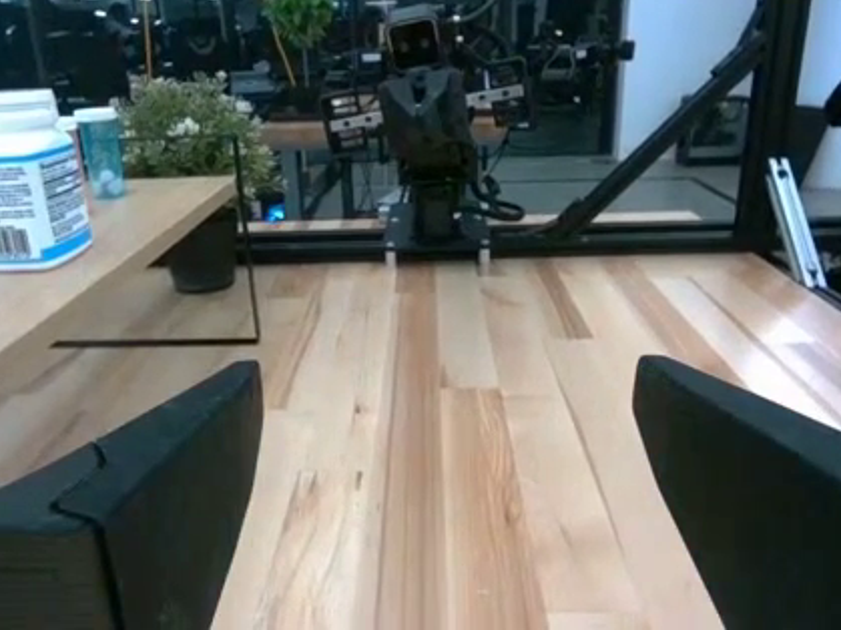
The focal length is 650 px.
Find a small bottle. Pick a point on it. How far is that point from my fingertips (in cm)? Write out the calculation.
Where the fingertips would meet: at (447, 389), depth ≈ 11.0 cm
Small bottle: at (17, 157), depth ≈ 29.2 cm
Ahead = object depth - fingertip depth = 29.2 - 11.0 = 18.2 cm
Right of the fingertips ≈ -17.8 cm
Down from the fingertips ≈ -7.2 cm
Distance = sqrt(ahead^2 + right^2 + down^2) = sqrt(18.2^2 + (-17.8)^2 + (-7.2)^2) = 26.5 cm
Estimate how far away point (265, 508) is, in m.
0.36
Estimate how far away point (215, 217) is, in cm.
66.2
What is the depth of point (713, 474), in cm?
8.4
